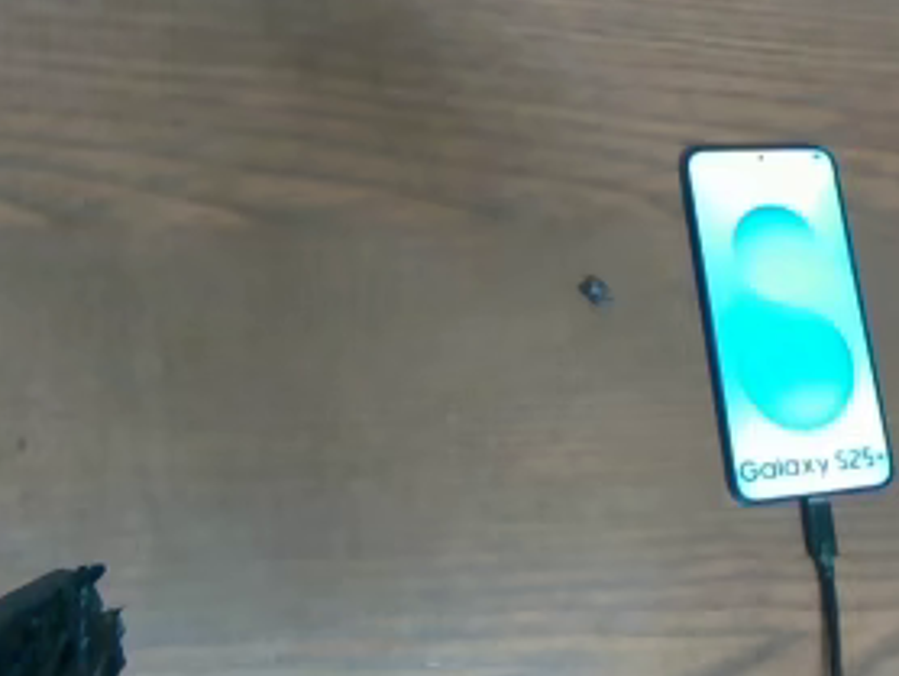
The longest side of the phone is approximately 157 millimeters.
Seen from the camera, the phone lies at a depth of 471 millimeters.
